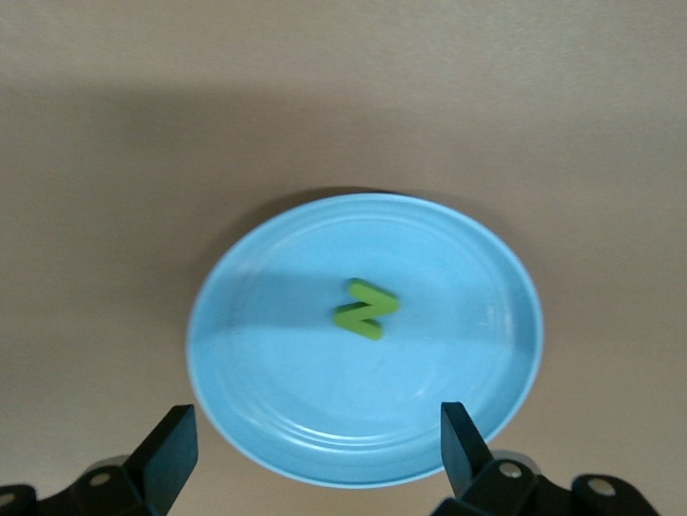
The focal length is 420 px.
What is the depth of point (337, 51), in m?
0.194
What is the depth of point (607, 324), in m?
0.260
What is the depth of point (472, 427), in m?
0.127
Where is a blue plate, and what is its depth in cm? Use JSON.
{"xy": [269, 376], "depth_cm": 25.8}
